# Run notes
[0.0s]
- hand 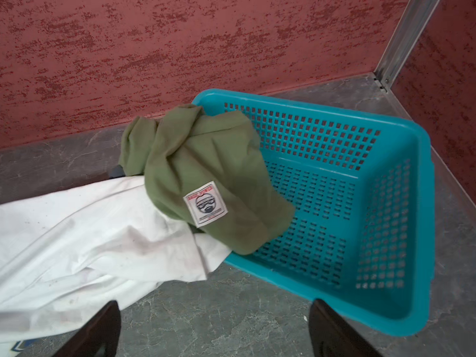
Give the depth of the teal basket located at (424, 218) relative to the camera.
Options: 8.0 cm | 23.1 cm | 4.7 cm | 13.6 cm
23.1 cm
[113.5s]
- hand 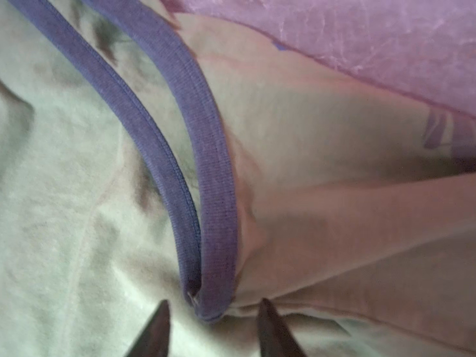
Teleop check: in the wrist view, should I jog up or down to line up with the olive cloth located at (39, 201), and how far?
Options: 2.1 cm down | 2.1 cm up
2.1 cm up
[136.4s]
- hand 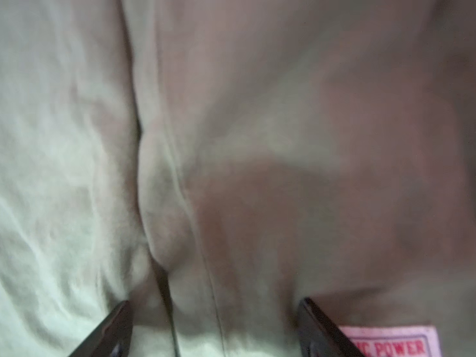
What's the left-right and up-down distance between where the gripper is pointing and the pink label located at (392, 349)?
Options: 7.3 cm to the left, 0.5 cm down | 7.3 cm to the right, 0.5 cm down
7.3 cm to the right, 0.5 cm down
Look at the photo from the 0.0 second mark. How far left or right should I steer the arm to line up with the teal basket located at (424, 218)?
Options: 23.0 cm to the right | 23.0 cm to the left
23.0 cm to the right
